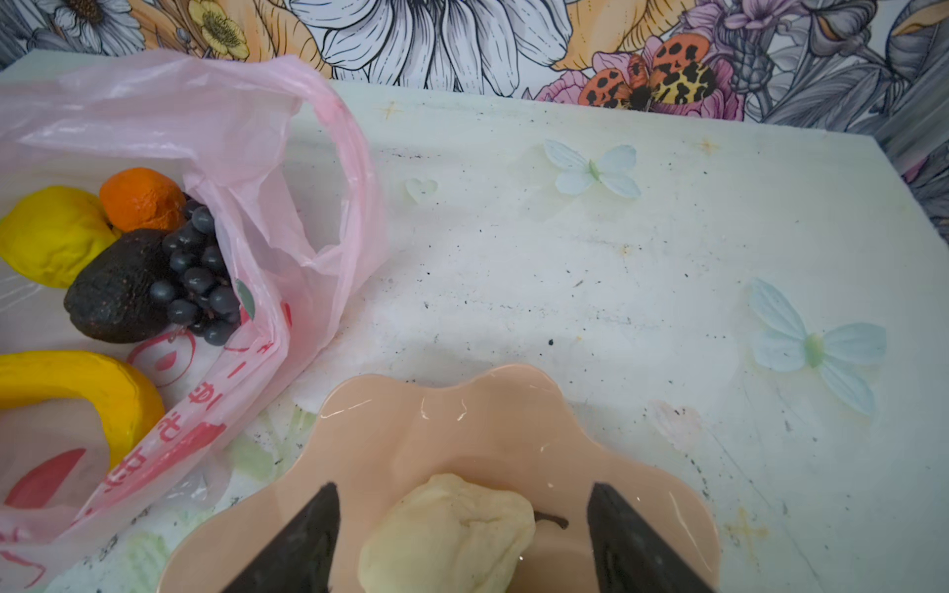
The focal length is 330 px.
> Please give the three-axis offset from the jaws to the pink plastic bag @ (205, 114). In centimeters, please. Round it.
left by 14, up by 10, forward by 15
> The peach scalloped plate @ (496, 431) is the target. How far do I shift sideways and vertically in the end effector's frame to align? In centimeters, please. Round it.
right by 2, down by 5
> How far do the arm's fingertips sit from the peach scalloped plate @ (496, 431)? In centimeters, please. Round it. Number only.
10
